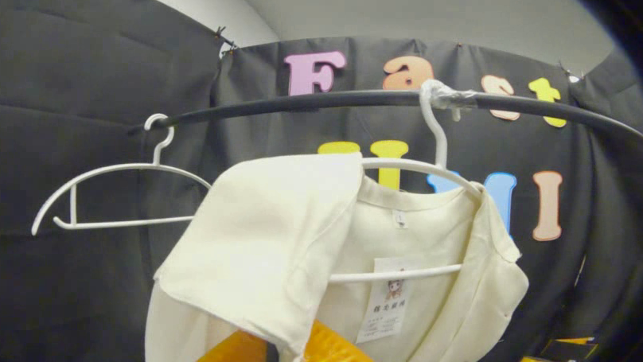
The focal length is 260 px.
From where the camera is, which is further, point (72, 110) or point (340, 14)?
point (340, 14)

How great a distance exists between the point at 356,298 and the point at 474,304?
0.169 meters

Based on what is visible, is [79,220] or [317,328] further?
[79,220]

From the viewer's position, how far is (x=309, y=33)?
9.003 ft

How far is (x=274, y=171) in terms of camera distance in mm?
175

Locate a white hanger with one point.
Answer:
[442, 151]

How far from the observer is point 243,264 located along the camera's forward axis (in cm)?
12.5

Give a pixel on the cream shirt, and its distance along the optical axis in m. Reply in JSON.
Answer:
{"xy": [329, 255], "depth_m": 0.137}

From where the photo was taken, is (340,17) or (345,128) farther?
(340,17)

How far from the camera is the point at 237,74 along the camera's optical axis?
1174 mm

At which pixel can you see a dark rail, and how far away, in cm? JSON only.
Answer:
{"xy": [329, 99], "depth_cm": 27.6}

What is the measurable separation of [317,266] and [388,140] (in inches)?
36.98

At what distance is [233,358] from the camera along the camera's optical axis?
82 millimetres

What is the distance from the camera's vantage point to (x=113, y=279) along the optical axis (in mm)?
581

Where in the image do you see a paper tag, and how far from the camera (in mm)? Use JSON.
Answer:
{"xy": [388, 303], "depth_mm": 213}

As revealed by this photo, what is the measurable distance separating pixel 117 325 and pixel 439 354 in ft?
3.219

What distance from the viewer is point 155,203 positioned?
2.621 ft

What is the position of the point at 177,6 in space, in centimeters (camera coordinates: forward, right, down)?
(103.9, -83.2, -128.2)

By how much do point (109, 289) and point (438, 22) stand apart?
3523 millimetres

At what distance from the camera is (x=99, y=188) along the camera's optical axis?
0.575m

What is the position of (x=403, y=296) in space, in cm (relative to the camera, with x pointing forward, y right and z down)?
(22.0, 8.6, 12.7)
